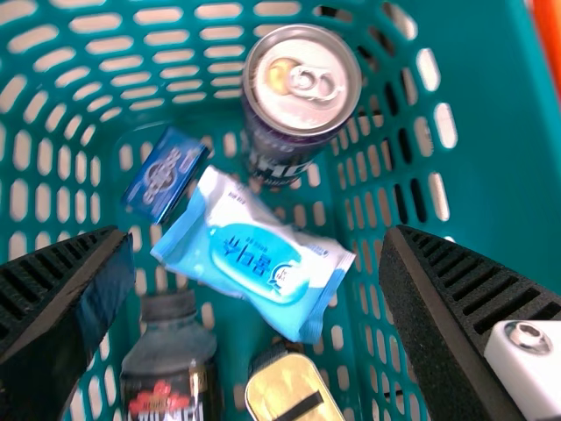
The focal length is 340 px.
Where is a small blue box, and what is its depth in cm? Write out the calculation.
Position in the image: (164, 174)
Opposite edges: (139, 215), (191, 136)
Span in the image = sqrt((191 - 139)^2 + (215 - 136)^2) = 95 px
Physical span: about 7.6 cm
Distance from the camera = focal length * physical span / span in the image = 340 * 7.6 / 95 = 27.2 cm
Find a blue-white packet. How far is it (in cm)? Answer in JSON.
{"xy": [263, 254], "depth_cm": 24.4}
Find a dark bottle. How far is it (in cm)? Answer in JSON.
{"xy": [171, 368], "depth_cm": 22.6}
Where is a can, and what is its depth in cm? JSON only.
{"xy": [298, 96], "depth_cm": 16.1}
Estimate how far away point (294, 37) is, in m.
0.162
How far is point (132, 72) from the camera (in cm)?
23.1
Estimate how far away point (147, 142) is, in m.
0.298
